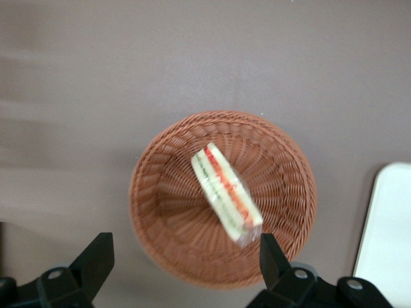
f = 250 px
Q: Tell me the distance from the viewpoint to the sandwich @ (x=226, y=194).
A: roughly 13.5 inches
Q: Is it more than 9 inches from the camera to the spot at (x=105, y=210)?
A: yes
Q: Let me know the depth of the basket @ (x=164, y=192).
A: roughly 17.0 inches
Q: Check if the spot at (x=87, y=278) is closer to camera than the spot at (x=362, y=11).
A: yes
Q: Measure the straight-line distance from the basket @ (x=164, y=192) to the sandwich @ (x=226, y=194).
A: roughly 5.3 inches
